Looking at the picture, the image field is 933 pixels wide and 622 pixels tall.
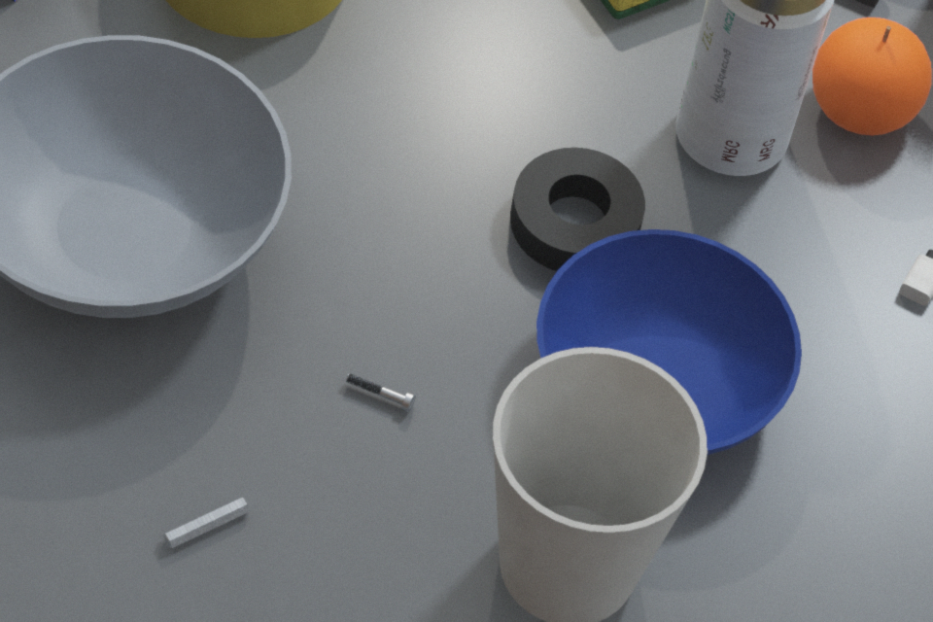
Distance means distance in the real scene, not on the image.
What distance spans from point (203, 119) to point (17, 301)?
13.4 cm

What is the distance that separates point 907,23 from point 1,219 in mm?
510

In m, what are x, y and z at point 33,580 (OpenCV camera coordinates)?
(-0.197, 0.123, 1.052)

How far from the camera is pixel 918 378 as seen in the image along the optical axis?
115.5cm

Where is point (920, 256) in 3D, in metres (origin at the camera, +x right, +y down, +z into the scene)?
(0.233, -0.028, 1.186)

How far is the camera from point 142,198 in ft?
3.85

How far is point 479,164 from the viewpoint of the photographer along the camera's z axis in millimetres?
1208

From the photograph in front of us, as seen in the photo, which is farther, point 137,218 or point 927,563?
point 137,218

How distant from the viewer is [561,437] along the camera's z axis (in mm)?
1052

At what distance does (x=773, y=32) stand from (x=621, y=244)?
0.417 feet

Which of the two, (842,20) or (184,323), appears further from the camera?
(842,20)

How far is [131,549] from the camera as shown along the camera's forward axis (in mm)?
1065

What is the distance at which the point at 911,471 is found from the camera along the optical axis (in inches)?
44.24

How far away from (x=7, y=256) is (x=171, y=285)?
0.265 ft

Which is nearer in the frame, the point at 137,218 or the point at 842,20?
the point at 137,218

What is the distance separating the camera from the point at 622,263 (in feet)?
3.78

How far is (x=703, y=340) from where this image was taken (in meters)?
1.15

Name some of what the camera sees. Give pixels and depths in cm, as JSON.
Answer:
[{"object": "bolt", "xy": [384, 392], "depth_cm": 111.6}]
